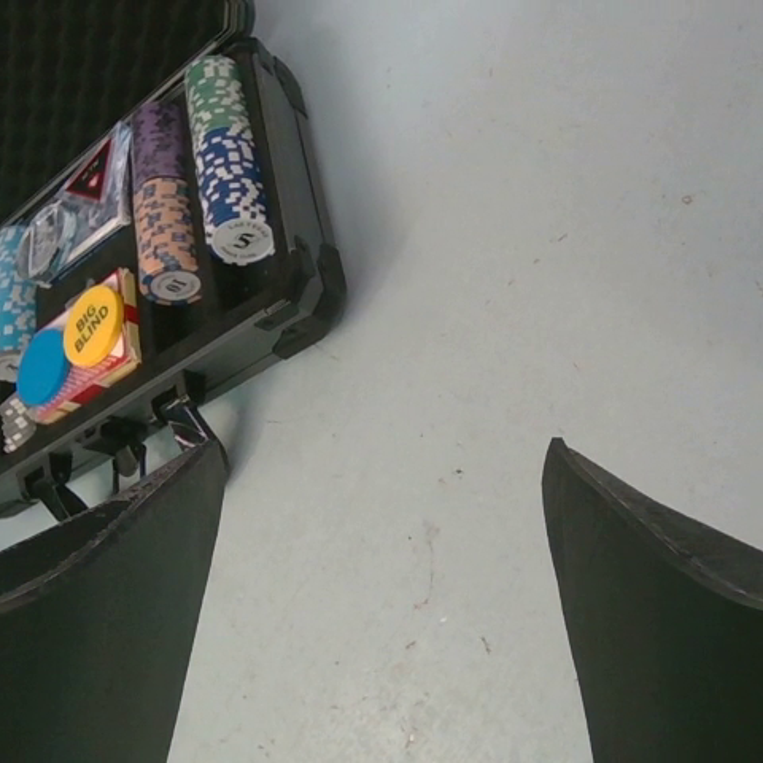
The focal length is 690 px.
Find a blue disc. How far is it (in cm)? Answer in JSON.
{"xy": [46, 366], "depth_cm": 42.6}
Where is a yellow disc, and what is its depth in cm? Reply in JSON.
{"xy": [92, 326], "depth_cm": 40.7}
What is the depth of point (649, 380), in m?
0.288
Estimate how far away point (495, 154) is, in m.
0.365
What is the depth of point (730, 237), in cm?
28.6
